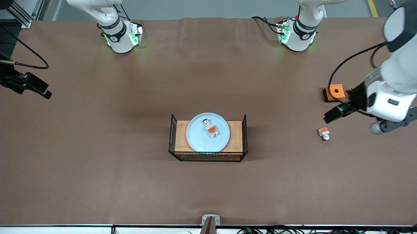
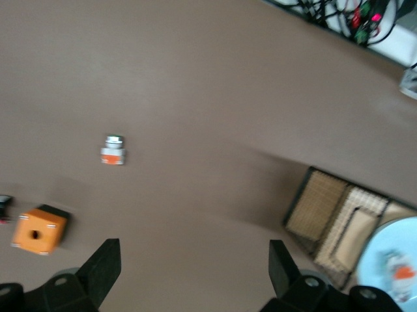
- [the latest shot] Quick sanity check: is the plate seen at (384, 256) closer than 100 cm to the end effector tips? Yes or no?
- yes
